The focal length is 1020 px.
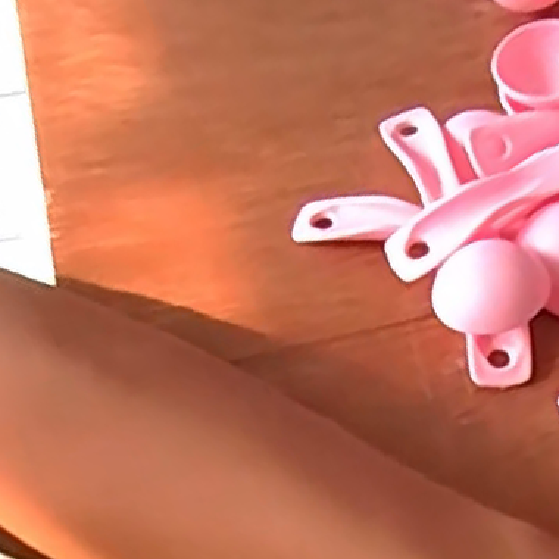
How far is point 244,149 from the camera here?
402 mm

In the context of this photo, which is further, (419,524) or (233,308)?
(233,308)

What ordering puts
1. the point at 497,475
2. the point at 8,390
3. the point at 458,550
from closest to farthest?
the point at 458,550
the point at 8,390
the point at 497,475

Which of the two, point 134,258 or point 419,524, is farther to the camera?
point 134,258

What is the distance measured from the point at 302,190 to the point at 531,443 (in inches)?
5.21

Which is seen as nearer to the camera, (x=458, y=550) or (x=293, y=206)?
(x=458, y=550)

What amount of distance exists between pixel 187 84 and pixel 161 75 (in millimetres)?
13

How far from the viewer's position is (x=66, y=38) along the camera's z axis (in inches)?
17.74

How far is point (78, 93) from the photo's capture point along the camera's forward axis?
429 mm

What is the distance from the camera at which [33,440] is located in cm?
28.2

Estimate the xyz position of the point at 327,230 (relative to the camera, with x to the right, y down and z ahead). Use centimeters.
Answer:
(1.7, -1.8, 37.1)

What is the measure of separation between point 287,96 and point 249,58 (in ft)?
0.09

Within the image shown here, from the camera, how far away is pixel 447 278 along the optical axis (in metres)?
0.33

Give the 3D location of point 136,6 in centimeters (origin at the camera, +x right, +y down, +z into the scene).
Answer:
(-6.2, -11.9, 46.3)

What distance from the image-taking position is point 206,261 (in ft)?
1.24

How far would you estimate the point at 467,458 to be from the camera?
0.32 m

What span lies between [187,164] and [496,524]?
19.9 centimetres

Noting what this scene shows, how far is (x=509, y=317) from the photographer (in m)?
0.32

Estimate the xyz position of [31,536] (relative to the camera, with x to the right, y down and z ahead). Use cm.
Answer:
(-6.9, 7.1, 28.1)

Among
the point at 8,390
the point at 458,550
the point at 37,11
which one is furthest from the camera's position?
the point at 37,11

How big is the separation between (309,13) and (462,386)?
196 mm

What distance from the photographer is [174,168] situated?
403mm

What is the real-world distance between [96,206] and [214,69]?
0.267 ft
